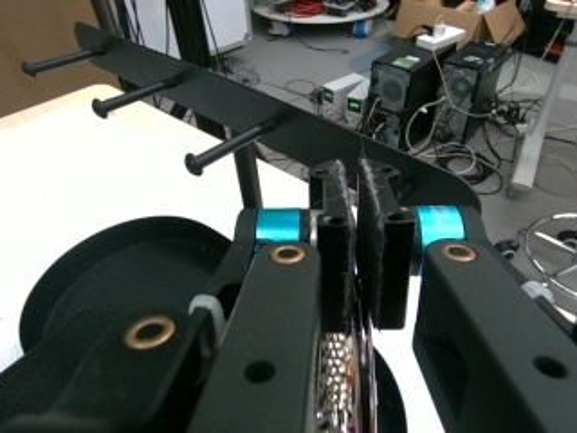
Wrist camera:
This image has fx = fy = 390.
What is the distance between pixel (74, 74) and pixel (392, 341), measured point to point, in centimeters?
Approx. 196.1 cm.
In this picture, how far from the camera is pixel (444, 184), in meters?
Approx. 0.123 m.
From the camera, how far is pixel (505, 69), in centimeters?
Approx. 213.7 cm.
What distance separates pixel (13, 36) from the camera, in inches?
Approx. 62.8 in.
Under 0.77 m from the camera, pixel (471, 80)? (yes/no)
No.
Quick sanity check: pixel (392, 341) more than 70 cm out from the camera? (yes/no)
No.
